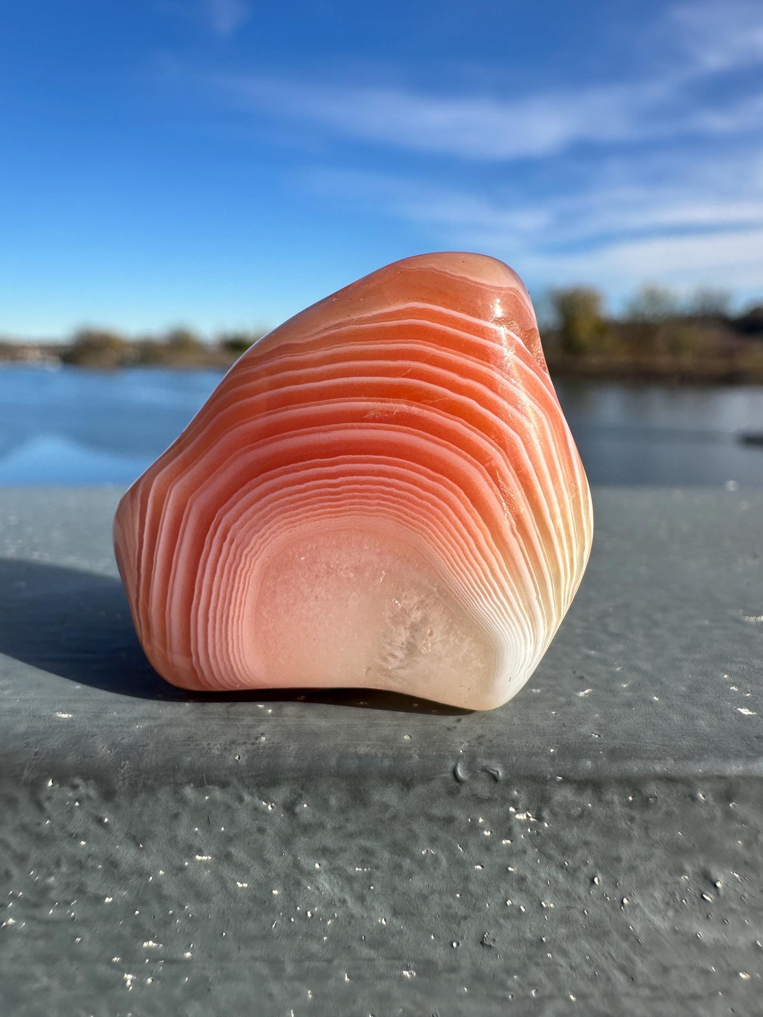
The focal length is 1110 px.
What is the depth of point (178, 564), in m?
0.111
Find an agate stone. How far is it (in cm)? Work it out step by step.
Location: (366, 501)
Edges: (151, 660), (545, 367)
Size in the image = sqrt((545 - 151)^2 + (660 - 367)^2) = 491 px
Actual size ≈ 4.8 cm
Distance = focal length * actual size / size in the image = 1110 * 4.8 / 491 = 10.9 cm
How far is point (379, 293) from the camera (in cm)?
10.9
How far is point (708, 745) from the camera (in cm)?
10.3
